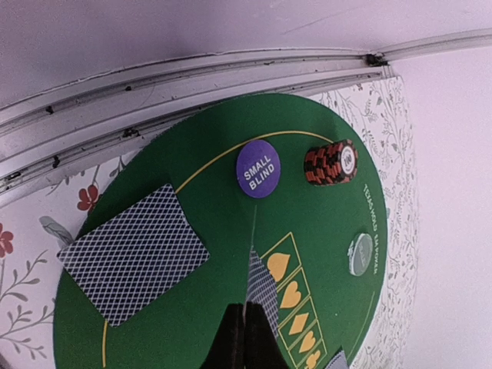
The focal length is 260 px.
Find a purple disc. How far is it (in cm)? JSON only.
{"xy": [258, 161], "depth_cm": 20.9}
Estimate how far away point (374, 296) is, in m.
0.391
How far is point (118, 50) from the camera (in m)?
0.149
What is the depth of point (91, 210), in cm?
13.7
